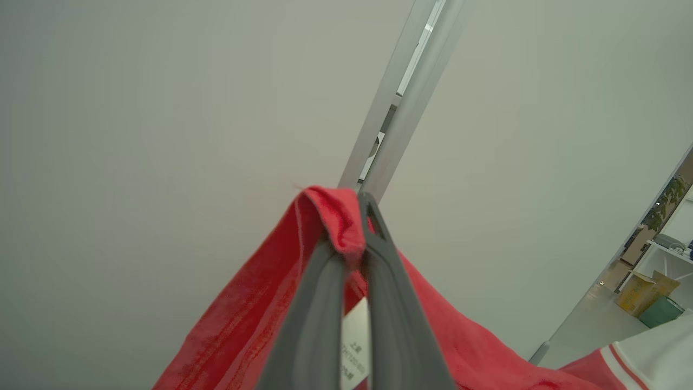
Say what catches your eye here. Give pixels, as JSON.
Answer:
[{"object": "garment", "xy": [238, 319]}]

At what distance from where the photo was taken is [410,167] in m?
0.447

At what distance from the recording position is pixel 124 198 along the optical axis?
312 millimetres

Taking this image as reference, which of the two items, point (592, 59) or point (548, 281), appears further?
point (548, 281)

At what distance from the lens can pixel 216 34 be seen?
0.920 feet

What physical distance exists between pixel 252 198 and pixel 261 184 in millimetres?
24

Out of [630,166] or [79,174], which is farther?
[630,166]

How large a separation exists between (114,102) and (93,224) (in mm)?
157

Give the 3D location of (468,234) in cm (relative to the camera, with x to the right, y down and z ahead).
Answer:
(25.8, 10.2, 56.0)

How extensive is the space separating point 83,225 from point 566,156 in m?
0.868

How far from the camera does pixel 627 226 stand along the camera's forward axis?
80.9cm

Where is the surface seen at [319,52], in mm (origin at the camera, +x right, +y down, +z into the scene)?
(-35, -167, 324)

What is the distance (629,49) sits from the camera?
1.511ft

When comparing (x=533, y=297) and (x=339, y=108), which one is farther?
(x=533, y=297)

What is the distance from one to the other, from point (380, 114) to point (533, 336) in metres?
0.998

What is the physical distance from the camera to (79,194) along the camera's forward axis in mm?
294

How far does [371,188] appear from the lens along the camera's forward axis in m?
0.434

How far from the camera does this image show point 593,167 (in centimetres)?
62.5
